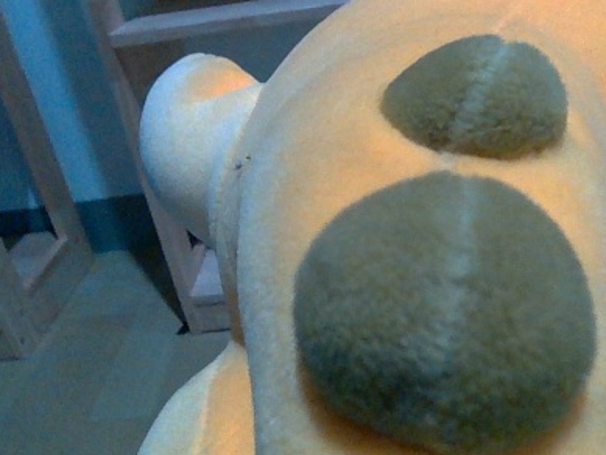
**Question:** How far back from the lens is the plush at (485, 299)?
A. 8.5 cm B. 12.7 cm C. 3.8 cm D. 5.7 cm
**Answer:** D

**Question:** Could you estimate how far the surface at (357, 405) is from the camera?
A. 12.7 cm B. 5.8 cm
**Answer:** B

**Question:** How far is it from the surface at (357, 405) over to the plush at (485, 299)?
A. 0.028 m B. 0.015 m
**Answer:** B

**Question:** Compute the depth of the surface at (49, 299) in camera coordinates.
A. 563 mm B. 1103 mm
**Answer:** B

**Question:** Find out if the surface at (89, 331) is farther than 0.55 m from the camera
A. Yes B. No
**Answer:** A

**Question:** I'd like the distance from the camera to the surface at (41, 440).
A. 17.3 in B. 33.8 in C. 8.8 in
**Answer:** B

